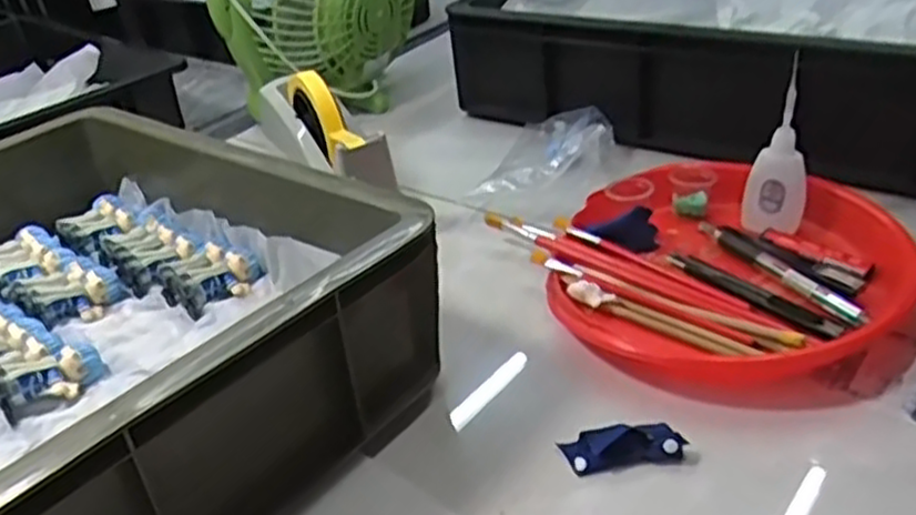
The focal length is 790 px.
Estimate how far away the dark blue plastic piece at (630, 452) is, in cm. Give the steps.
Opposite edges: (565, 458), (688, 441)
True span ≈ 7.0 cm
Span in the image = √((688 - 565)² + (458 - 441)²) = 124 px
Distance = focal length × true span / span in the image = 790 × 7.0 / 124 = 44.6 cm
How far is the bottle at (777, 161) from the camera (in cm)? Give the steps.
Opposite edges: (795, 51), (795, 233)
True span ≈ 13.7 cm
Span in the image = 233 - 51 = 182 px
Distance = focal length × true span / span in the image = 790 × 13.7 / 182 = 59.5 cm
